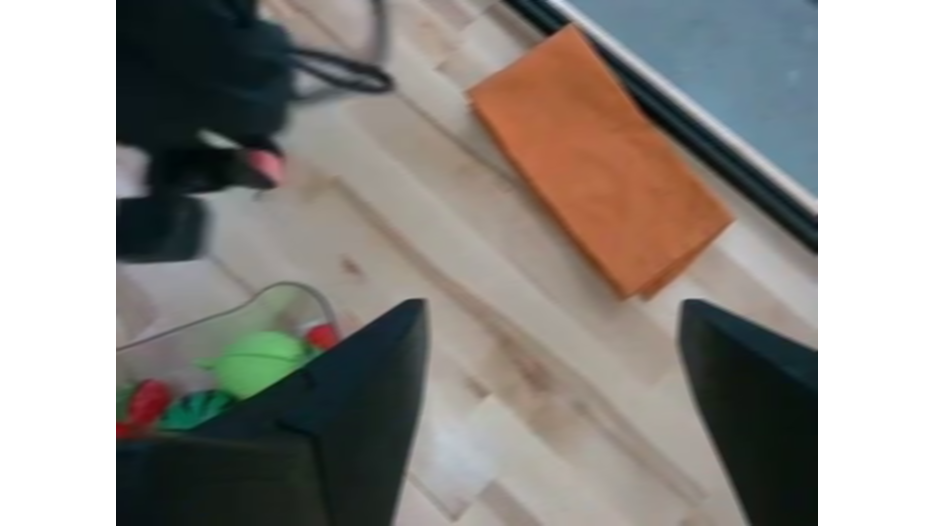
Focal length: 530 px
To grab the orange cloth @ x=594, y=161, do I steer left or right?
right
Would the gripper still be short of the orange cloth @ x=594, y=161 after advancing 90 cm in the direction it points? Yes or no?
No.
